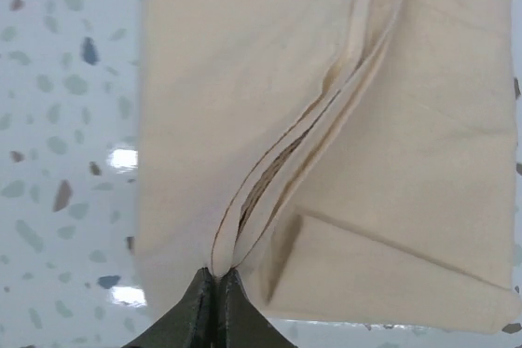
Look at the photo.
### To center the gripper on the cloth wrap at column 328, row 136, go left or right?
Right

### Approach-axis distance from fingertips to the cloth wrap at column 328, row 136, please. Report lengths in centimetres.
11.0 centimetres

